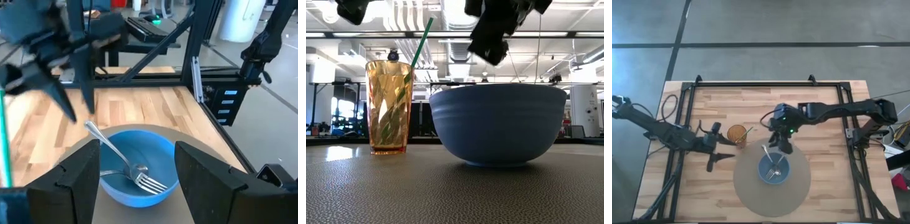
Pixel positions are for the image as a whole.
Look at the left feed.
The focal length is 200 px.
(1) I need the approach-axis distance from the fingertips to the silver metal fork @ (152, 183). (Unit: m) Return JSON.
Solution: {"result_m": 0.204}
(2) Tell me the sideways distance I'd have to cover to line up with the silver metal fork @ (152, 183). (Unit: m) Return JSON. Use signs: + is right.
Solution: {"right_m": 0.045}
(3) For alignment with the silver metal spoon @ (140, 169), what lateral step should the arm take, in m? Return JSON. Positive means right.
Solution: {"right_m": 0.026}
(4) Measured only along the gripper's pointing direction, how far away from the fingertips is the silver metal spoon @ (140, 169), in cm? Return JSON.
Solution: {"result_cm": 23.6}
